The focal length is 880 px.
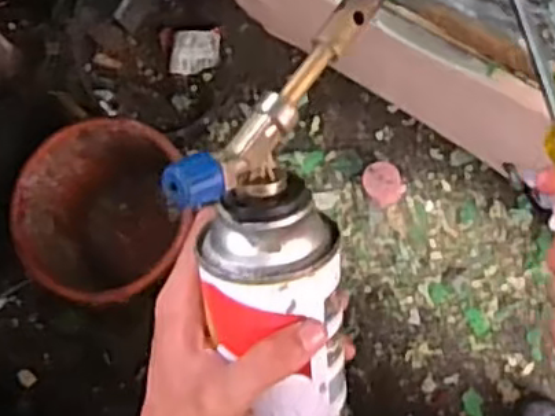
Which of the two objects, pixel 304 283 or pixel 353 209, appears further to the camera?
pixel 353 209

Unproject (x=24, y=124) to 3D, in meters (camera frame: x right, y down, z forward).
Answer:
(-0.430, -0.142, 1.527)

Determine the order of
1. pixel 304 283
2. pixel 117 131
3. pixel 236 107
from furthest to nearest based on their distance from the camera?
pixel 236 107
pixel 117 131
pixel 304 283

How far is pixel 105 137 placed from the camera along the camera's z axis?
1.382 metres

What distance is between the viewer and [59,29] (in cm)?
151.2

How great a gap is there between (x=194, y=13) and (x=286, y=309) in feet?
4.244

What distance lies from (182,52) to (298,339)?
121.0 centimetres

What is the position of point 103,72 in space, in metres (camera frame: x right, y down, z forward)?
(-0.298, -0.234, 1.536)

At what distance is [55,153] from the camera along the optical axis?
4.491 ft

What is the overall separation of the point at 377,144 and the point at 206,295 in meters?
1.093

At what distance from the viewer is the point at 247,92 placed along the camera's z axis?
1519mm

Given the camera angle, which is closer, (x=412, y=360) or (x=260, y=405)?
(x=260, y=405)

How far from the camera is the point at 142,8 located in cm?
145.6

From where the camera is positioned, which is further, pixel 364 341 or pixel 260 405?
pixel 364 341

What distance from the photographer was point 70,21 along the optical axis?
1508mm

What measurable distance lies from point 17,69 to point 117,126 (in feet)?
0.929

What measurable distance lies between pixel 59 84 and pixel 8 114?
0.103 meters

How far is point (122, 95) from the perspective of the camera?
5.028 feet

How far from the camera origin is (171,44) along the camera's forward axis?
1541 mm

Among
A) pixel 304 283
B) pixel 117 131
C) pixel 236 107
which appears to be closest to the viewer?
pixel 304 283

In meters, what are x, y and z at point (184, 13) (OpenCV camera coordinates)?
(-0.167, -0.353, 1.610)

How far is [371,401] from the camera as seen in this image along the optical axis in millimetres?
1407

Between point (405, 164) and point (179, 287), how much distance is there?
108.0 cm
